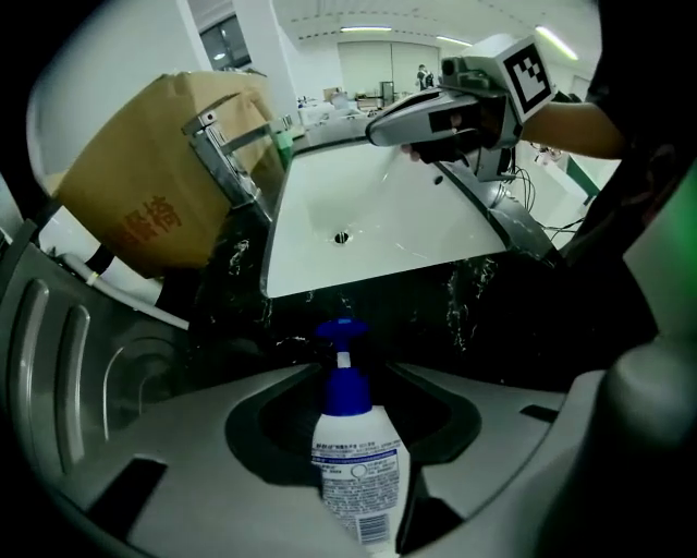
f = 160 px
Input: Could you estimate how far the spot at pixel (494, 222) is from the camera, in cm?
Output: Looks like 17.3 cm.
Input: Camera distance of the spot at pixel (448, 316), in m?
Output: Depth: 0.129 m.
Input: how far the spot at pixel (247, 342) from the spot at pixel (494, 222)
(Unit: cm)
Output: Straight line: 32.9 cm.
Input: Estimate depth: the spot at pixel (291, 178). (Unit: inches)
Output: That's 12.7 in.
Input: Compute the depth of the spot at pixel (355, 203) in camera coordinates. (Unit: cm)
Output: Its depth is about 37.2 cm.
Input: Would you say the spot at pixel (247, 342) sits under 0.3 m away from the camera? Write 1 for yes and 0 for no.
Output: 1
